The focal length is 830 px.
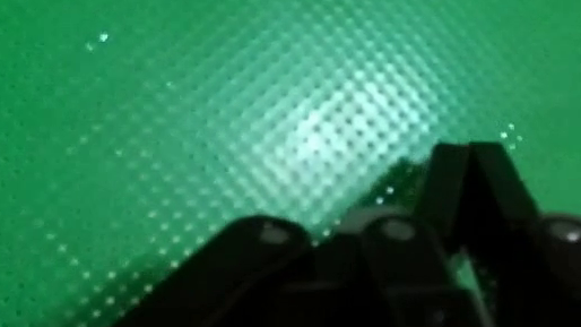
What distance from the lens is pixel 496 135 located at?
0.18 m

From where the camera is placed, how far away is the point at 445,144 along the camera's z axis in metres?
0.16

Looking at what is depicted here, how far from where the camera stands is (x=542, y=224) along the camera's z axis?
130 mm

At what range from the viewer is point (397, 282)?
0.367 ft

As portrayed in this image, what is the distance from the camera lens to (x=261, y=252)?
0.12 m

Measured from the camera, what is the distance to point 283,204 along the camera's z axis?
0.16 m
